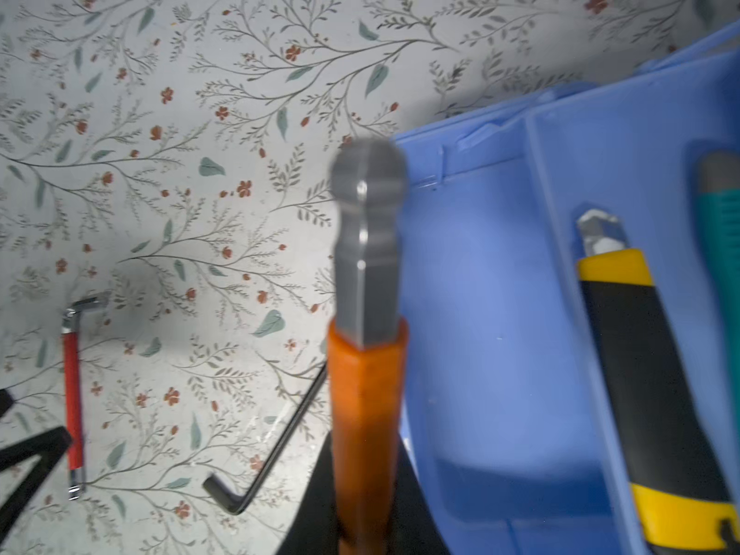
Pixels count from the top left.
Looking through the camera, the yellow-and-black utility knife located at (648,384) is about 145 mm away.
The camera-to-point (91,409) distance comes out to 318 mm.
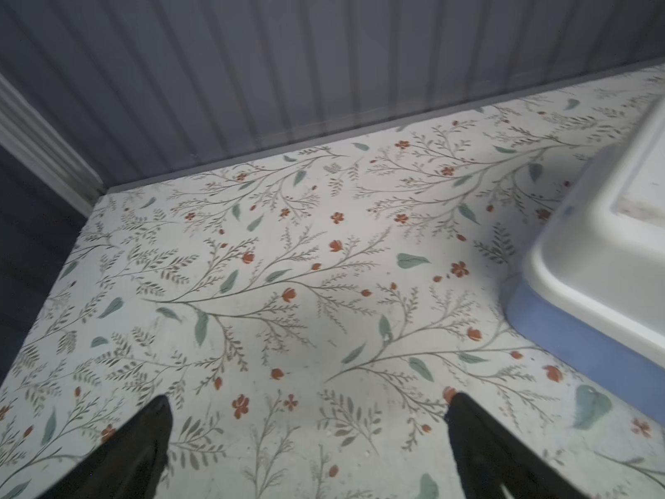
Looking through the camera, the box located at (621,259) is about 149 mm away.
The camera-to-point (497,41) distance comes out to 403 mm.
